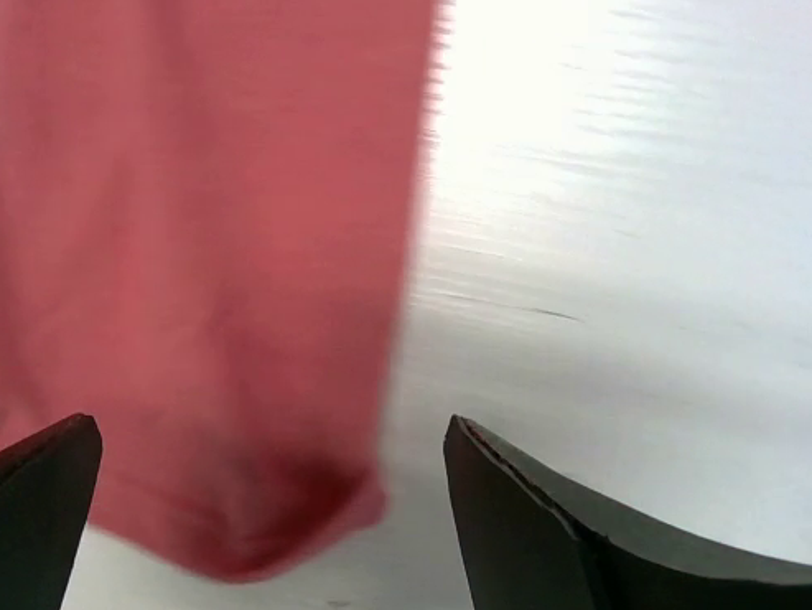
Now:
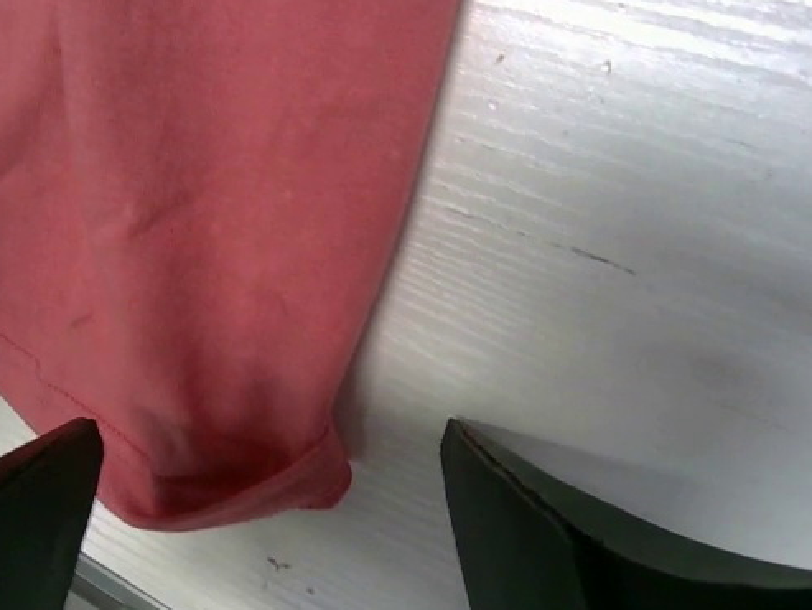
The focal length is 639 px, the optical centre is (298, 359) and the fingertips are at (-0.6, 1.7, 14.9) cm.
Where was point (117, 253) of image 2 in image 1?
[198, 348]
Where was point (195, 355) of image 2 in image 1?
[260, 416]
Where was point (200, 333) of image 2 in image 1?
[261, 395]
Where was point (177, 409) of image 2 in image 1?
[248, 467]
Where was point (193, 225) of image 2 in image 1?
[249, 316]
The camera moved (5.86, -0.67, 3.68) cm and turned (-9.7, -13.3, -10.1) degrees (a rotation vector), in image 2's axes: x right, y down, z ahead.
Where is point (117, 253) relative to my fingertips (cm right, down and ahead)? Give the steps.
In image 1: (198, 348)
Lens distortion: small
Without the rotation = (198, 348) rotated by (9.7, 13.3, 10.1) degrees = (360, 235)
Parallax in x = 360 - 117 = 243 px
Pixels from centre = 360 - 298 = 62 px
Depth = (focal length × move right - pixels from centre × move ahead) / parallax = (639 × 5.86 - 62 × 3.68) / 243 = (3744.54 - 228.16) / 243 = 3516.38 / 243 = 14.5 cm
Right of the camera = (x - centre x) × depth / focal length = (117 - 298) × 14.5 / 639 = -4.1 cm
Down from the camera = (y - centre y) × depth / focal length = (253 - 359) × 14.5 / 639 = -2.4 cm
From the fingertips = (right, down, depth) - fingertips = (-4.1, -2.4, 14.5) - (-0.6, 1.7, 14.9) = (-3.5, -4.1, -0.4) cm
Between the fingers? no
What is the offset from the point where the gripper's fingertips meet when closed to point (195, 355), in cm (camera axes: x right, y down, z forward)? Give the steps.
In image 1: (260, 416)
Lens distortion: small
Without the rotation = (260, 416) rotated by (9.7, 13.3, 10.1) degrees = (409, 313)
Parallax in x = 409 - 195 = 214 px
Pixels from centre = 409 - 298 = 111 px
Depth = (focal length × move right - pixels from centre × move ahead) / parallax = (639 × 5.86 - 111 × 3.68) / 214 = (3744.54 - 408.48) / 214 = 3336.06 / 214 = 15.6 cm
Right of the camera = (x - centre x) × depth / focal length = (195 - 298) × 15.6 / 639 = -2.5 cm
Down from the camera = (y - centre y) × depth / focal length = (355 - 359) × 15.6 / 639 = -0.1 cm
From the fingertips = (right, down, depth) - fingertips = (-2.5, -0.1, 15.6) - (-0.6, 1.7, 14.9) = (-1.9, -1.8, 0.7) cm
Between the fingers? no
